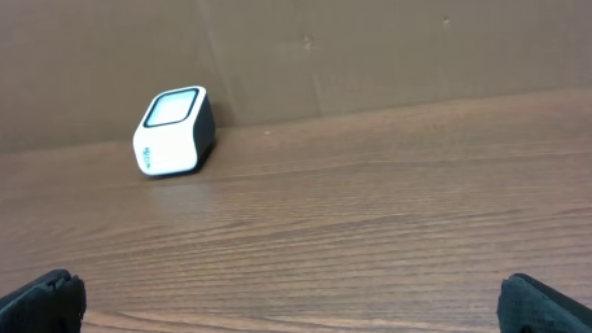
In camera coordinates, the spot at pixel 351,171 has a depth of 0.497 m.
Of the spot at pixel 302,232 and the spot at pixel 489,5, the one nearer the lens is the spot at pixel 302,232.
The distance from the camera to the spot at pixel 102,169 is 0.681 m.
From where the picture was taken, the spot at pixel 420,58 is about 0.584 m away.
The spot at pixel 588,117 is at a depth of 0.479 m.
